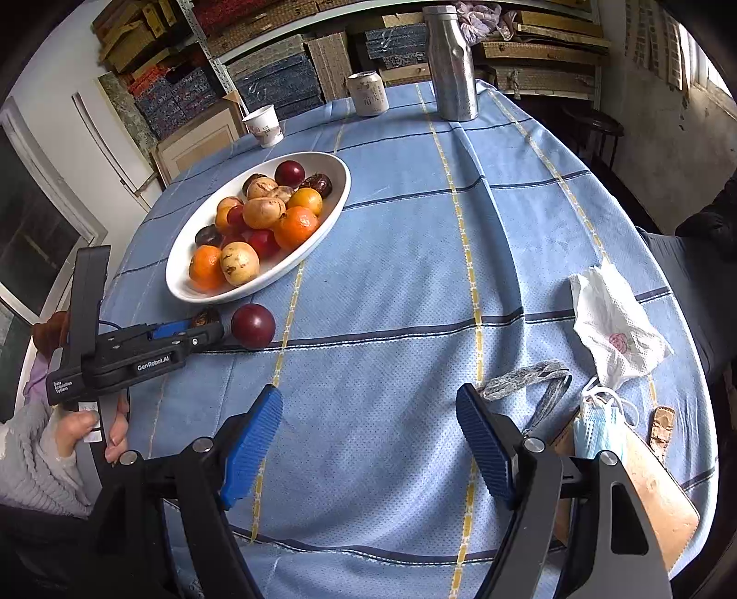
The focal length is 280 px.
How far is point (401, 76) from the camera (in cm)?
95.5
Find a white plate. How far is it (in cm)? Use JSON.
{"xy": [334, 167], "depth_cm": 31.2}
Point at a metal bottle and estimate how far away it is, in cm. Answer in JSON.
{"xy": [461, 100], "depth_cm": 33.8}
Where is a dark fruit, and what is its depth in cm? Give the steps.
Pixel: (252, 323)
Edges: (253, 303), (253, 349)
Apparent span = 349 - 303 = 46 px
Real span: about 3.8 cm
Depth = focal length * real span / apparent span = 280 * 3.8 / 46 = 23.1 cm
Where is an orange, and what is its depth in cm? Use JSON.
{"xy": [298, 223], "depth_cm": 24.1}
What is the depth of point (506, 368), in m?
0.169
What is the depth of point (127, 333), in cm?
19.6
